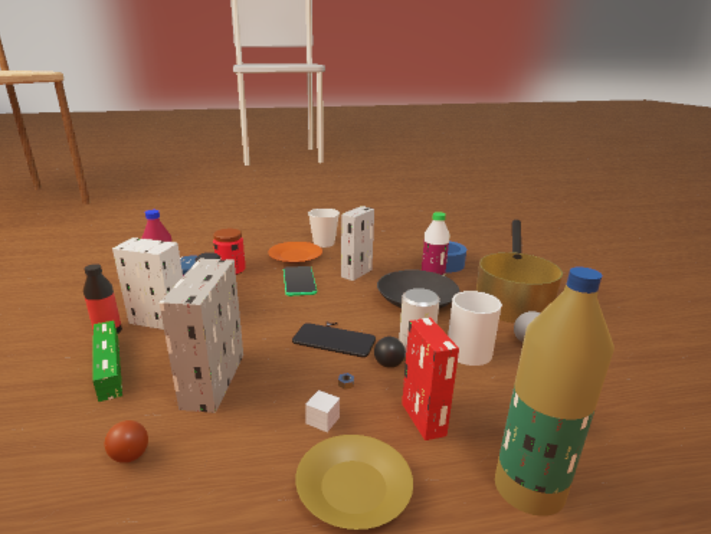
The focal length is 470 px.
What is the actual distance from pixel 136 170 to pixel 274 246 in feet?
4.358

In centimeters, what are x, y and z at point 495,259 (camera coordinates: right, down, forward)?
(32.6, -1.5, 113.1)

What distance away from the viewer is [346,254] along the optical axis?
117.7 cm

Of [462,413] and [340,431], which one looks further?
[462,413]

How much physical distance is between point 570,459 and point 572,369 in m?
0.131

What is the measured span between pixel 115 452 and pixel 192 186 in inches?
62.44

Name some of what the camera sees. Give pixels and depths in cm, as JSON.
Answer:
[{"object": "ball", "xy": [125, 441], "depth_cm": 61.1}, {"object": "pot", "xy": [518, 271], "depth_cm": 114.3}, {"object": "bottle", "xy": [100, 298], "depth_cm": 89.0}]

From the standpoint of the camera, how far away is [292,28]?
2566 mm

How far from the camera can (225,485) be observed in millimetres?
608

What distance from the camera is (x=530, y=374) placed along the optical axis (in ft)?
1.752

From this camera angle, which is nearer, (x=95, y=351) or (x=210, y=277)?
(x=210, y=277)

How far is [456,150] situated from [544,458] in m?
2.487

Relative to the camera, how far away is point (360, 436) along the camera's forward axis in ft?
2.205

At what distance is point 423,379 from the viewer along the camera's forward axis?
2.224ft

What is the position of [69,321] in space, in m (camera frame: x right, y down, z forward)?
(-0.614, 0.118, 0.977)

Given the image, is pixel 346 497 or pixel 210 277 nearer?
pixel 346 497

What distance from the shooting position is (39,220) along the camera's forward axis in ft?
5.175

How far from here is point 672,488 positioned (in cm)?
63.7
